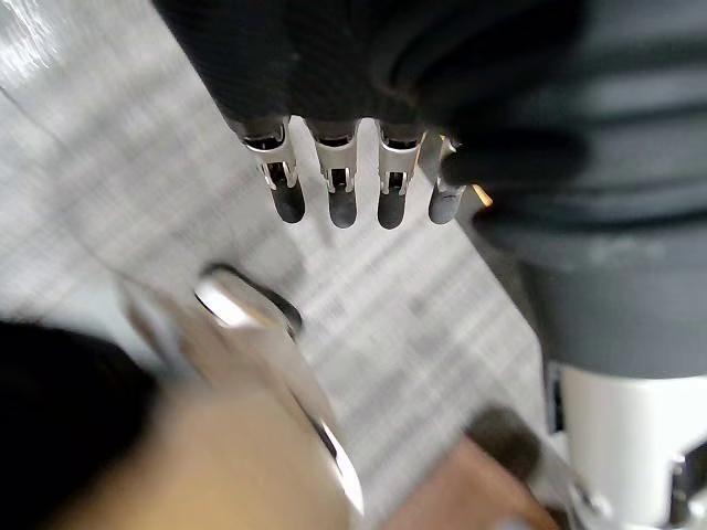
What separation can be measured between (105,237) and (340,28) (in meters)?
0.566

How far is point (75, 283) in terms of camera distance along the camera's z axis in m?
0.480

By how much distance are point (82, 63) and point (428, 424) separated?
0.811 m

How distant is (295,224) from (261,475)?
453mm

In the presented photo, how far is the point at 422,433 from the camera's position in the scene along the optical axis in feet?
2.121

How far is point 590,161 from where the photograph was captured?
0.047m

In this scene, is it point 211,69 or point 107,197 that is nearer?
point 211,69

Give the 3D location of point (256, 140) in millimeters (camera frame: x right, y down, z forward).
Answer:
(-37, -48, 116)

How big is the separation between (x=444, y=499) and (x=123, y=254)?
0.645 m

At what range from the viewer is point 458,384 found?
0.662 m

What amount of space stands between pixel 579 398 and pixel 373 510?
2.294ft

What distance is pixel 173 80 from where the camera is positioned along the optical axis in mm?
493

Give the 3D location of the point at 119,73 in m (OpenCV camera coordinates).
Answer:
(-0.352, -0.293, 0.474)

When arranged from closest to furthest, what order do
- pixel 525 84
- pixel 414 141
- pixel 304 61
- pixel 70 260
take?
pixel 525 84 → pixel 304 61 → pixel 414 141 → pixel 70 260

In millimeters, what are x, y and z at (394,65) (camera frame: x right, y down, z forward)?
(6, -40, 62)

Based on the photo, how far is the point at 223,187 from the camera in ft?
1.703

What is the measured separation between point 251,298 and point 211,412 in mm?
377

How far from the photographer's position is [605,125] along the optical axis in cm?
4.5

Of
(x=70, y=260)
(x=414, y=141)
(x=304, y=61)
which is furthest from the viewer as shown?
(x=70, y=260)

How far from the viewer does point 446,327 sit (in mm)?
645

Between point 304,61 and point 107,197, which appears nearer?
point 304,61

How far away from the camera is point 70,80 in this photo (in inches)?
18.08
